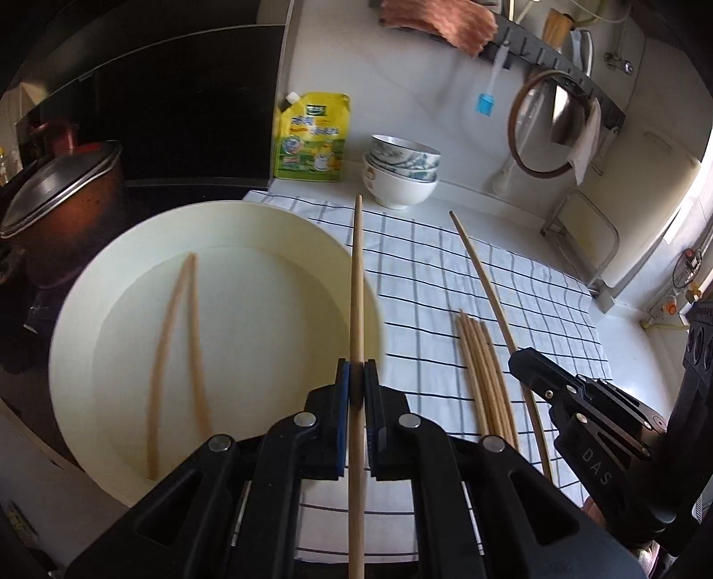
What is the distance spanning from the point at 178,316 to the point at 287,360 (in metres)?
0.12

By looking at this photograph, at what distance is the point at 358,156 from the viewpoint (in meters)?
0.48

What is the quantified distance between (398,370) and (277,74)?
0.44m

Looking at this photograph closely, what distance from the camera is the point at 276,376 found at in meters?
0.21

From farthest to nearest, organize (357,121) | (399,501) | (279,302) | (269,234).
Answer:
(357,121) > (269,234) > (279,302) > (399,501)

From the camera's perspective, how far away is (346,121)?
419mm

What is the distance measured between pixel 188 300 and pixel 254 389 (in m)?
0.11

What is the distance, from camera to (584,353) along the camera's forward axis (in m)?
0.33

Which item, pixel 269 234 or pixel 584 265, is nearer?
pixel 269 234

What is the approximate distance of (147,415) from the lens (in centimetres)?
15.6

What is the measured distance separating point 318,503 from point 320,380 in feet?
0.34

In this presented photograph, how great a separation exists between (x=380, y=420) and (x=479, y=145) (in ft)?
1.86

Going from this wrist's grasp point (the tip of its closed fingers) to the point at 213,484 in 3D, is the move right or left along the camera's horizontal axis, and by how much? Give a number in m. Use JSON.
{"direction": "left", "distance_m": 0.034}

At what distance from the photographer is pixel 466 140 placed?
0.45 m

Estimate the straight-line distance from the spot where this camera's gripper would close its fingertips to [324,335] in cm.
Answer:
11.7

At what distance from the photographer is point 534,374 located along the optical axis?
13.0 centimetres

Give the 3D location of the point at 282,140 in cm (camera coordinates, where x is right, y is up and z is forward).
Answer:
(-13.2, 28.7, 42.1)

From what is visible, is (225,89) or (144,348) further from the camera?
(225,89)

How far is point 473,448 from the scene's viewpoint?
0.07 meters

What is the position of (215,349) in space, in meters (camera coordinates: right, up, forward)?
(-0.122, -0.044, 0.211)

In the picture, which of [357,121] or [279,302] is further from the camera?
[357,121]

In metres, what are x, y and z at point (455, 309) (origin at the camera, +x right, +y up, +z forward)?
(0.126, -0.014, 0.331)

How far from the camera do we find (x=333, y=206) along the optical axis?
1.328 ft

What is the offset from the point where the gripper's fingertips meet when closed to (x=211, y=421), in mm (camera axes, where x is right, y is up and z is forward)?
(-110, -59, 41)

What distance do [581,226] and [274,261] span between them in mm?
639

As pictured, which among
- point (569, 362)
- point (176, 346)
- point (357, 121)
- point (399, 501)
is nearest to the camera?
point (399, 501)

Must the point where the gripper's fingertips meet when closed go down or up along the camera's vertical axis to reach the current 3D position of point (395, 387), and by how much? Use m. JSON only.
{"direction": "down", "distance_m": 0.049}
